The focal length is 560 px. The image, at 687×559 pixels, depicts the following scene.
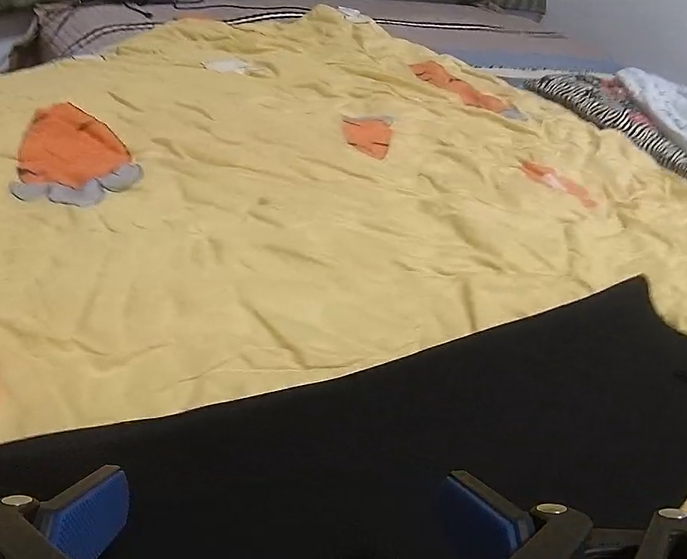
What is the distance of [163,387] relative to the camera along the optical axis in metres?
0.249

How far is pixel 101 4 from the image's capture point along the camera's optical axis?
104.6 centimetres

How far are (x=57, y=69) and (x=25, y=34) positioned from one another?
0.537m

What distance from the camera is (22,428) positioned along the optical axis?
212mm

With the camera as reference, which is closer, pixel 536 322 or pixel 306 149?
pixel 536 322

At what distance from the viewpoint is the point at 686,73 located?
1.690m

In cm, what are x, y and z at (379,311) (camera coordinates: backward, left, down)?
(-31.9, -2.0, 1.8)

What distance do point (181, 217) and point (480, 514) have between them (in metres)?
0.301

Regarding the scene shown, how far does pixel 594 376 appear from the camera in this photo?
0.999 feet

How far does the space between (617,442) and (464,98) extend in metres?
0.589

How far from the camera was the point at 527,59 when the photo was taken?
3.793ft

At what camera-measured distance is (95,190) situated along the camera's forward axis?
1.218ft

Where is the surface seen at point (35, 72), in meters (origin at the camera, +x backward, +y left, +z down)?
(-0.589, 0.370, -0.267)

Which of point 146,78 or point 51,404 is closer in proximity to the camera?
point 51,404

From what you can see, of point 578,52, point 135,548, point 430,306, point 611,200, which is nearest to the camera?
point 135,548

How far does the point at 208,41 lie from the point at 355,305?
22.46 inches

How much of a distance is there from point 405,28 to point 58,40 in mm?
734

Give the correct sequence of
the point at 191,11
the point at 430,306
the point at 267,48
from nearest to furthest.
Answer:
the point at 430,306, the point at 267,48, the point at 191,11

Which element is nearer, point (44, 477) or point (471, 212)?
point (44, 477)

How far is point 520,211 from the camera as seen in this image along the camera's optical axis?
0.450 m

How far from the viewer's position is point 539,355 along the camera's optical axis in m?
0.309

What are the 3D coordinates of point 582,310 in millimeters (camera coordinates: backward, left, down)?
(-355, -161, 17)

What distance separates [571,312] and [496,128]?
0.374 m
